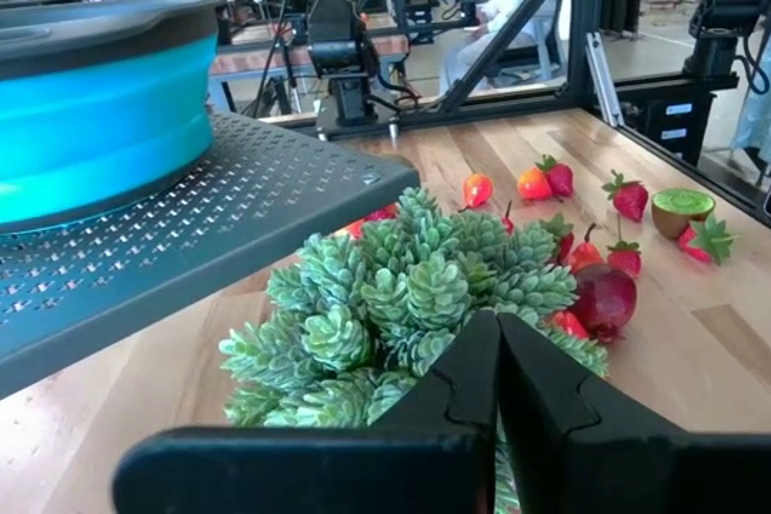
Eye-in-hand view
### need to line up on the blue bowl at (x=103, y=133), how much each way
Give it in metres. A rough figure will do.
left: 0.16 m, then up: 0.04 m

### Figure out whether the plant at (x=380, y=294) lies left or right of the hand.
left

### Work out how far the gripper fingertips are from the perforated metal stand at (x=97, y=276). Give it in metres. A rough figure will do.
0.17 m

